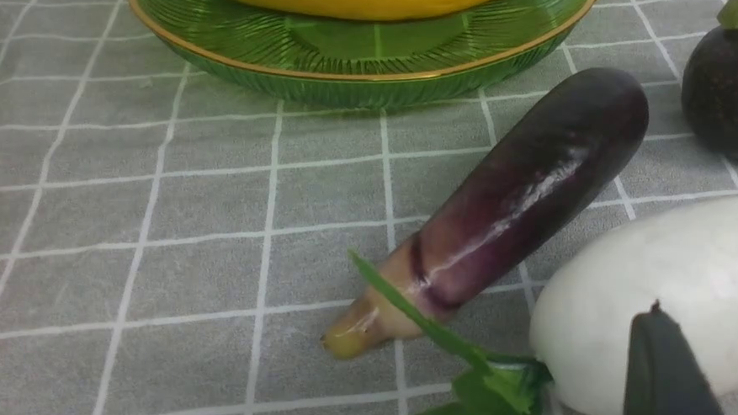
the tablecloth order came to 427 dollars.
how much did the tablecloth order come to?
it came to 427 dollars.

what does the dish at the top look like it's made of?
it looks like green glass, or maybe a clear glass-like plastic.

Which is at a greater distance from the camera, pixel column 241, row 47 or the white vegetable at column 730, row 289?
pixel column 241, row 47

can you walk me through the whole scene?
a dark purple eggplant-like item with a paler end lies on a grey cloth with a white grid pattern. behind it is a green ribbed dish with a gold rim and something yellow in it. on the right there's a large smooth white item with green leaves at one end, plus a dark round thing near the edge.

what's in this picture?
a purple eggplant-like item, a white item with green leaves, and a green dish holding something yellow, all on a grey checked cloth.

